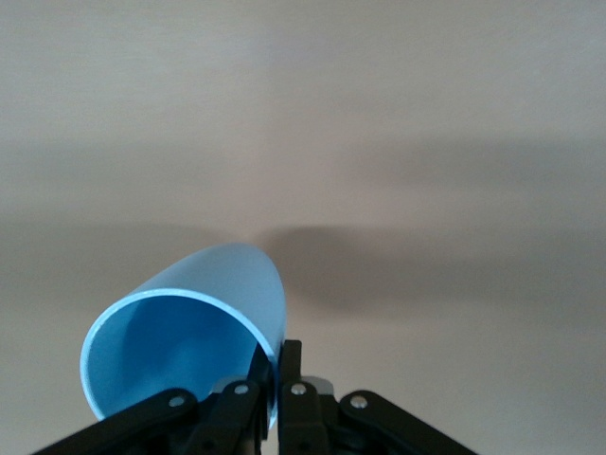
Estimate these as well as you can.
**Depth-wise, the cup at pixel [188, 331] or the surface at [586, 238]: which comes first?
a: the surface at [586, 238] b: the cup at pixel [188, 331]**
b: the cup at pixel [188, 331]

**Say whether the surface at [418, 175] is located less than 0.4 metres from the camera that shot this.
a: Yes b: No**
a: Yes

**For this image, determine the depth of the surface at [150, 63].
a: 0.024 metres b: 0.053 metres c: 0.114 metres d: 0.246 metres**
d: 0.246 metres

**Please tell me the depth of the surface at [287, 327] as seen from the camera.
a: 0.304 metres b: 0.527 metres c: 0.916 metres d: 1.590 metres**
a: 0.304 metres

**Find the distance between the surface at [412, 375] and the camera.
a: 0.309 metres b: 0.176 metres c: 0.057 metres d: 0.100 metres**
a: 0.309 metres

